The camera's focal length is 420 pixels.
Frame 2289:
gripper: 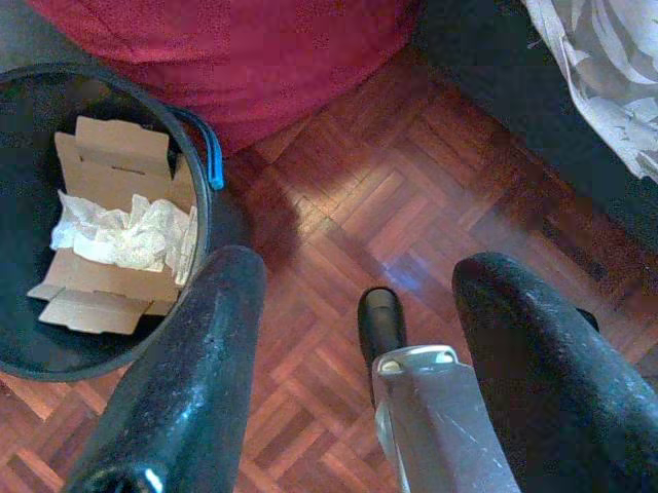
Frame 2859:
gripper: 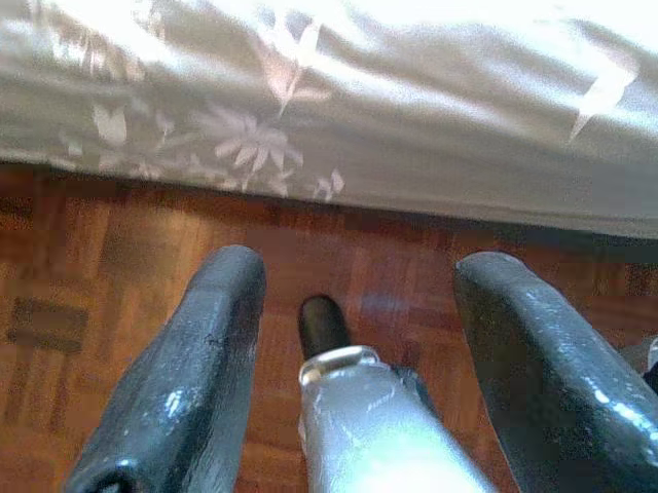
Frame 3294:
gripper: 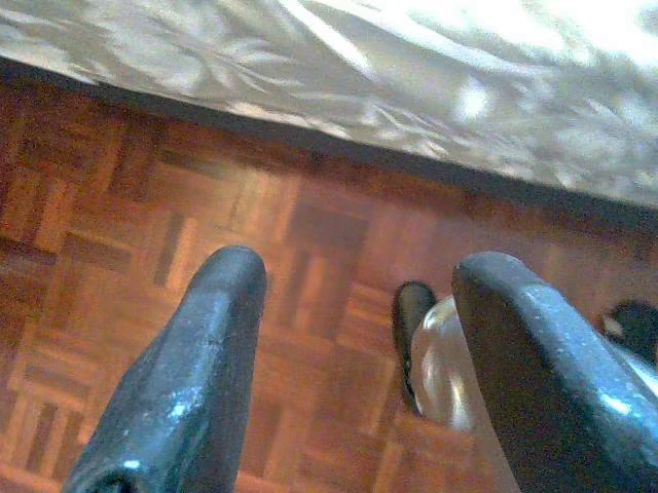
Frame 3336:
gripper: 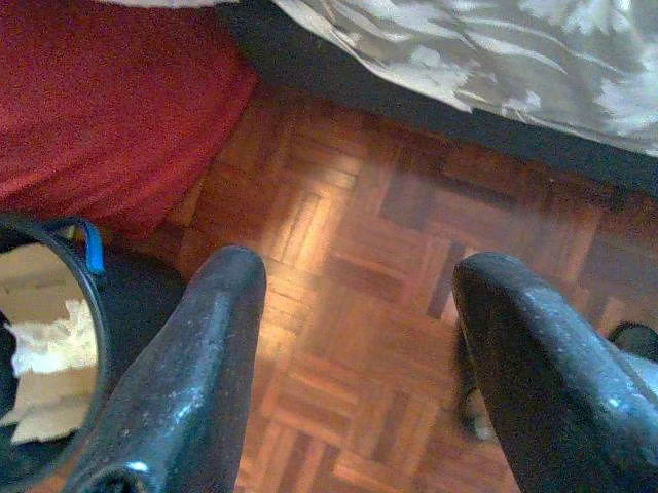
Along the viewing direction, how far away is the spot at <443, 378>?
646 mm.
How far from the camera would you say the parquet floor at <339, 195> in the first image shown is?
645 mm.
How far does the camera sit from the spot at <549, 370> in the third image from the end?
63 mm.
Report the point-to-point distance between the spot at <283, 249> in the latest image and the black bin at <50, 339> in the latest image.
361 mm.
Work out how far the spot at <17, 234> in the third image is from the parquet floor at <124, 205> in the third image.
225 mm.
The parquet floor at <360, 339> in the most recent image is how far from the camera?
670 mm.
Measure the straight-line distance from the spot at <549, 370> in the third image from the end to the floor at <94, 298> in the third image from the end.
744 mm.
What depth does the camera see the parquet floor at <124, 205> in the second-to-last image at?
737 mm.
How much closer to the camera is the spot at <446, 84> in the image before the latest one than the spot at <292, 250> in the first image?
316 mm.
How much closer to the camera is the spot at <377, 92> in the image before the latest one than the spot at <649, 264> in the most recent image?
255 mm.
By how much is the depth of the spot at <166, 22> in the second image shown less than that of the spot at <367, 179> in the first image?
379 mm.
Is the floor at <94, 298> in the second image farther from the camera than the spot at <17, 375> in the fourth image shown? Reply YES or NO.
YES.
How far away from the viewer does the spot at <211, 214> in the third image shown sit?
714 mm.
